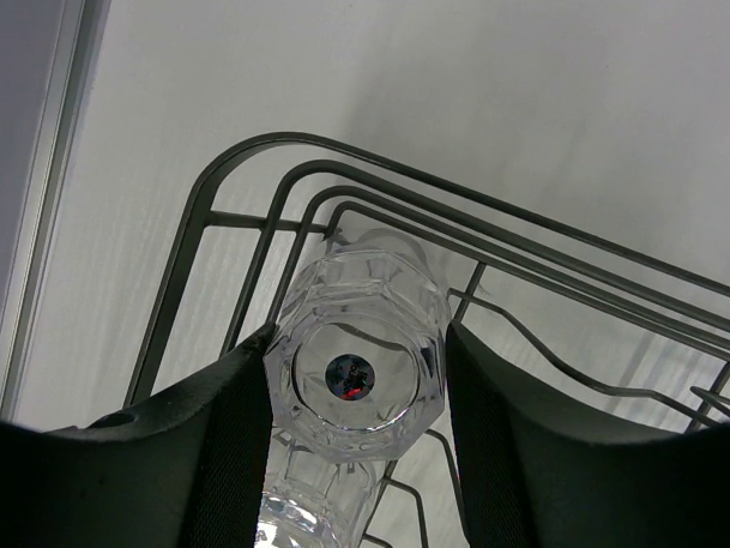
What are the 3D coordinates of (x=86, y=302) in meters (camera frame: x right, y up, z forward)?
(-0.135, -0.014, 0.226)

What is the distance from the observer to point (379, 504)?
229mm

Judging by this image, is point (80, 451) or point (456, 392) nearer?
point (80, 451)

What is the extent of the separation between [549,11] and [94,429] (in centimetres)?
20.7

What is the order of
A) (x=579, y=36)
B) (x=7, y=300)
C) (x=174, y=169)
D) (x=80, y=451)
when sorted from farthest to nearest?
1. (x=7, y=300)
2. (x=174, y=169)
3. (x=579, y=36)
4. (x=80, y=451)

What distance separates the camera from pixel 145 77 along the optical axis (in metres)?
0.204

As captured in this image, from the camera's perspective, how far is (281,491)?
136 mm

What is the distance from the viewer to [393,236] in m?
0.203

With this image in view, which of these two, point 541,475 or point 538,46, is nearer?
point 541,475

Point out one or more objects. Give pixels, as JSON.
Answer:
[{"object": "clear glass tumbler", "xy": [356, 373]}, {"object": "rack", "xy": [335, 181]}]

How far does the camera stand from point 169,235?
217mm

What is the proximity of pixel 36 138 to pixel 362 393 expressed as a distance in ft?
0.664

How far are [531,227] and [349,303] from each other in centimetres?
10.6

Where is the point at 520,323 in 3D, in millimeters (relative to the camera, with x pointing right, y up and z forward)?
(69, -22, 208)

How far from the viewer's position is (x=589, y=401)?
214 mm

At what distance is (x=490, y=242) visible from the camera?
0.198 metres

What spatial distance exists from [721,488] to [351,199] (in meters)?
0.177

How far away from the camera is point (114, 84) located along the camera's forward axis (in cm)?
20.6
